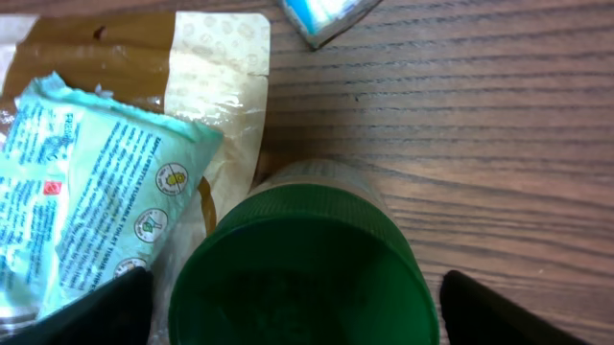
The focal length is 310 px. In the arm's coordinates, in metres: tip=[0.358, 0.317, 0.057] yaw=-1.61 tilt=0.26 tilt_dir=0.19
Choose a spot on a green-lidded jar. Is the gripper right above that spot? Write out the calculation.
Green-lidded jar: at (301, 276)
Where the gripper would land: (303, 285)
Offset right in the picture ~ 0.000 m
Offset up in the picture ~ 0.014 m
Picture right, in the arm's axes = (cos(yaw), sin(yaw)) = (cos(-1.61), sin(-1.61)) = (-0.039, -0.999)
Picture up, in the arm's axes = (-sin(yaw), cos(yaw)) = (0.999, -0.039)
Move = offset right * picture right + offset up * picture up = 0.000 * (-0.039, -0.999) + 0.014 * (0.999, -0.039) = (0.014, -0.001) m
Goal = tip + move = (0.358, 0.317) + (0.014, -0.001) = (0.372, 0.316) m
Length of the move = sqrt(0.014**2 + (-0.001)**2) = 0.014 m
Lined up (within 0.02 m)? 0.014 < 0.02, so yes
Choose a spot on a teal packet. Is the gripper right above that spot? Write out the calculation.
Teal packet: at (129, 154)
Where the gripper would land: (303, 285)
Offset right in the picture ~ -0.068 m
Offset up in the picture ~ 0.036 m
Picture right, in the arm's axes = (cos(yaw), sin(yaw)) = (cos(-1.61), sin(-1.61)) = (-0.039, -0.999)
Picture up, in the arm's axes = (-sin(yaw), cos(yaw)) = (0.999, -0.039)
Move = offset right * picture right + offset up * picture up = -0.068 * (-0.039, -0.999) + 0.036 * (0.999, -0.039) = (0.039, 0.067) m
Goal = tip + move = (0.358, 0.317) + (0.039, 0.067) = (0.397, 0.384) m
Length of the move = sqrt(0.039**2 + 0.067**2) = 0.078 m
Lined up (within 0.02 m)? 0.078 >= 0.02, so no
